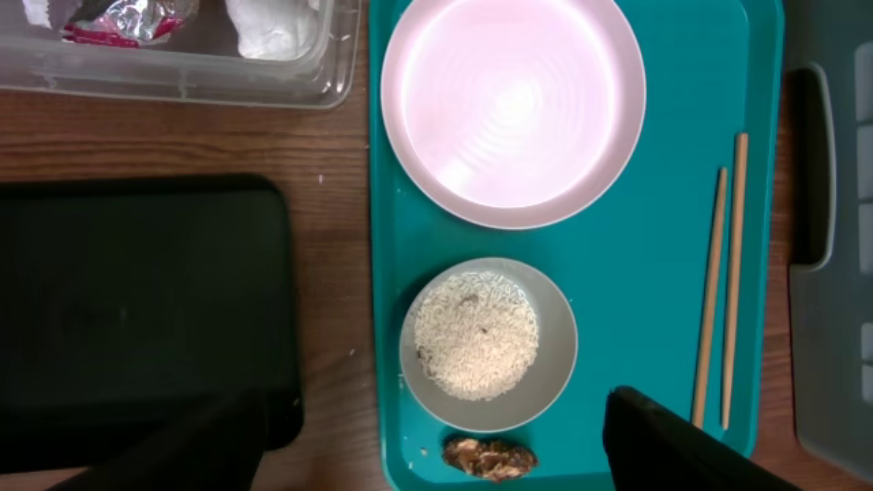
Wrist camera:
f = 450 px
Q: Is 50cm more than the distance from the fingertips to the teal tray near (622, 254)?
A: Yep.
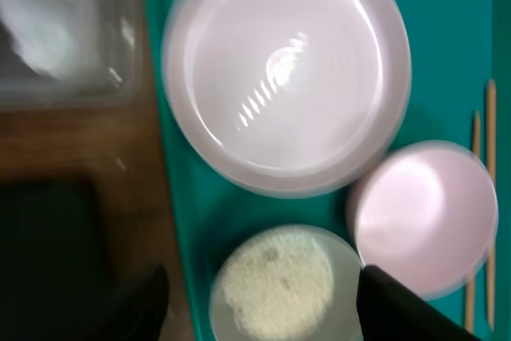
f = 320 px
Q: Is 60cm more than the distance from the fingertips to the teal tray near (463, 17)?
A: Yep.
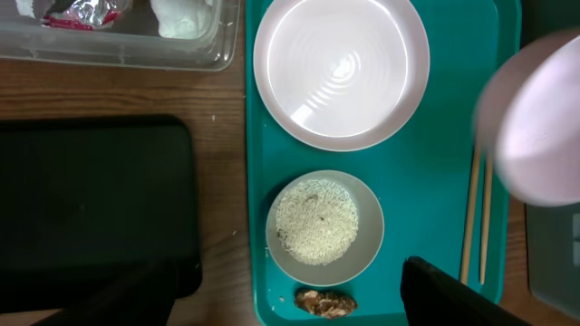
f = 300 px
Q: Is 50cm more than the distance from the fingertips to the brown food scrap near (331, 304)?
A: Yep.
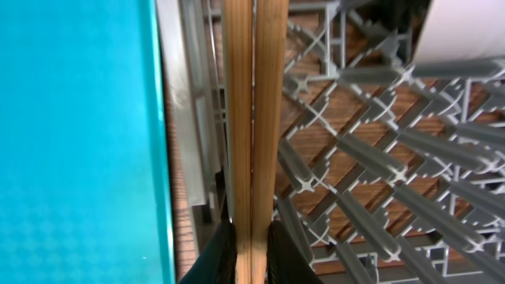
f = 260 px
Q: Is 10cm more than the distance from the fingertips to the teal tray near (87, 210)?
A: Nope.
